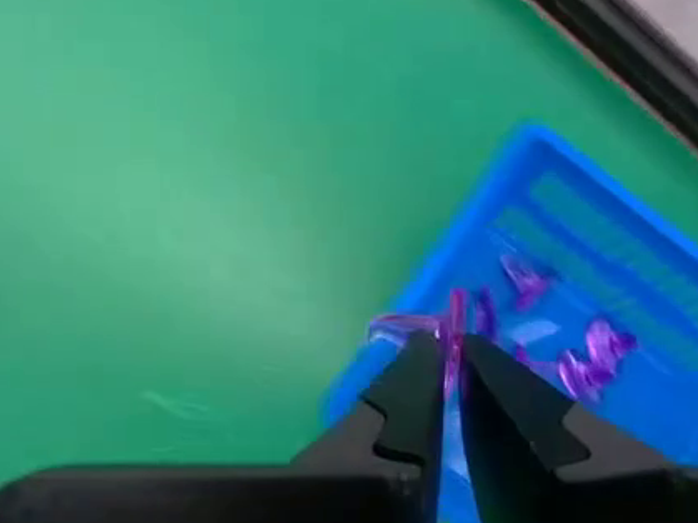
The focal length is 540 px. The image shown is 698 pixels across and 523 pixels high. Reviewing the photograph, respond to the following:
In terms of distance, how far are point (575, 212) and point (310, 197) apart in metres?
0.098

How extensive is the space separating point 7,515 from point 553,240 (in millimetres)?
199

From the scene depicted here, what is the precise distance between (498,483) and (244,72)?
19.2cm

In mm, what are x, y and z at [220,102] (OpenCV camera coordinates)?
(-49, -61, 213)

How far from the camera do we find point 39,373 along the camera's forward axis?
0.587 feet

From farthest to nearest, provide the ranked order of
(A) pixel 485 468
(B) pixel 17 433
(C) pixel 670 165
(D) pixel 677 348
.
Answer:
(C) pixel 670 165 > (D) pixel 677 348 > (B) pixel 17 433 > (A) pixel 485 468

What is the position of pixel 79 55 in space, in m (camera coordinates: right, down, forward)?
(-0.100, -0.077, 0.211)

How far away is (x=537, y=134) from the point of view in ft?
0.539

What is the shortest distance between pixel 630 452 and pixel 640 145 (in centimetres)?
21.5

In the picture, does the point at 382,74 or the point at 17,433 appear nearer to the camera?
the point at 17,433

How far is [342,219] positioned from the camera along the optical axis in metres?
0.205

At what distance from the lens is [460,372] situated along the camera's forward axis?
87mm

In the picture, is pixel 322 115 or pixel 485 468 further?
pixel 322 115

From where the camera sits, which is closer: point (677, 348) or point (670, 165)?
point (677, 348)

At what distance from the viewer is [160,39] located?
0.713ft

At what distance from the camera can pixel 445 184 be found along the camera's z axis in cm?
21.5

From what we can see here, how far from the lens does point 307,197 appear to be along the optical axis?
20.6 cm

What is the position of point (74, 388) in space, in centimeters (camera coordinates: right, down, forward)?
(-8.6, 4.0, 17.9)

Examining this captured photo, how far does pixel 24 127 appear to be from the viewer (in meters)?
0.201

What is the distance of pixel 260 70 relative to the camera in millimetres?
219

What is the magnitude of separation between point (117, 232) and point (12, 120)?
56mm

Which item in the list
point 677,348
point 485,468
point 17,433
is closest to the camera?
point 485,468

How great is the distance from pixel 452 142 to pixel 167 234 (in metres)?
0.116
